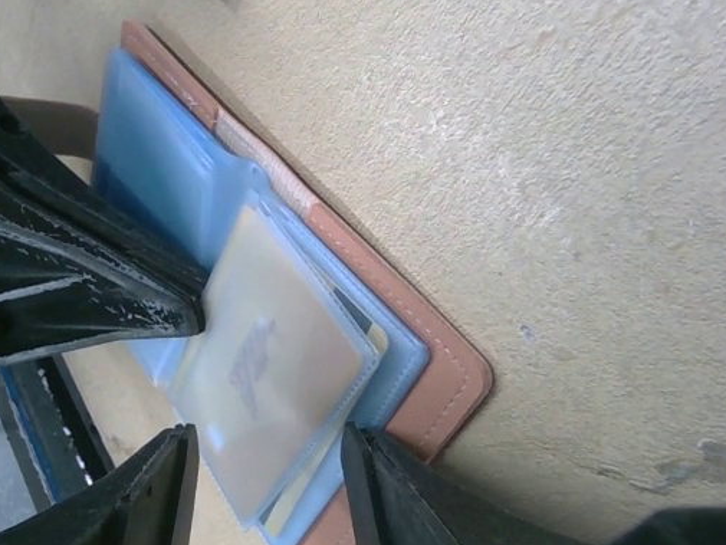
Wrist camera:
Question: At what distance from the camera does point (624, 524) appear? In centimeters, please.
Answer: Approx. 11.5 centimeters.

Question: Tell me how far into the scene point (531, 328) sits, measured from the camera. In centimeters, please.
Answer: Approx. 12.1 centimeters.

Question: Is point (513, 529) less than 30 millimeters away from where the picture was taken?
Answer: No.

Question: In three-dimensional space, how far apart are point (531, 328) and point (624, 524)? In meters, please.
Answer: Approx. 0.038 meters.

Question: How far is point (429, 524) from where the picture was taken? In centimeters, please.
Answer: Approx. 8.2 centimeters.

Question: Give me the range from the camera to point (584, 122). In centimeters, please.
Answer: Approx. 10.9 centimeters.

